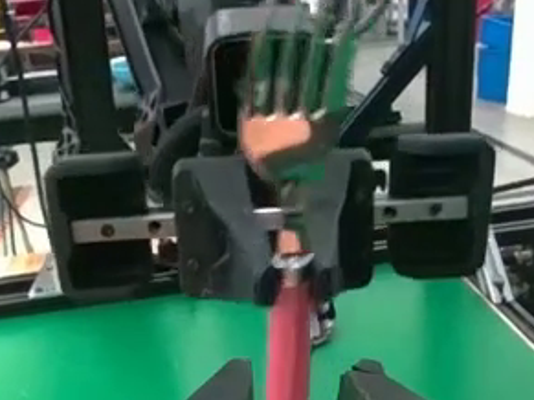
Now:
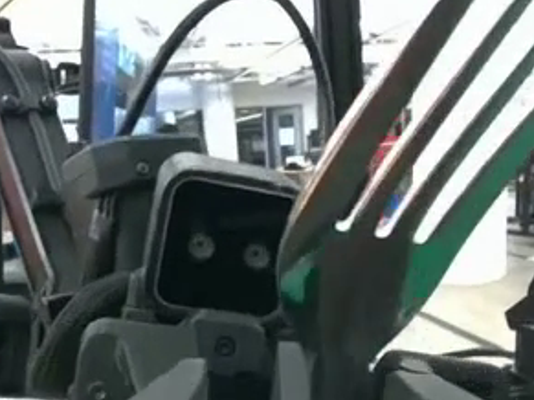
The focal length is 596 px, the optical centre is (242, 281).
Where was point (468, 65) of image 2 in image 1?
moved
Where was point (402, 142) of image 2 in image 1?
moved
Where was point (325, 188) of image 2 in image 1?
moved
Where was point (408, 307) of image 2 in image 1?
moved
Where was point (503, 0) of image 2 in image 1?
out of view
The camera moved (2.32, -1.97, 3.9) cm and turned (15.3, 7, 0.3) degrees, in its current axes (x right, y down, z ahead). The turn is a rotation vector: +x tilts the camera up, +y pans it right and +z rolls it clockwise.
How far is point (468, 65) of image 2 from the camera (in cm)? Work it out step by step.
In image 1: it moved, so can't triangulate
Depth by eye ≈ 8.9 cm
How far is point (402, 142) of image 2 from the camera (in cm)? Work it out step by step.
In image 1: it moved, so can't triangulate
Depth by eye ≈ 9.4 cm
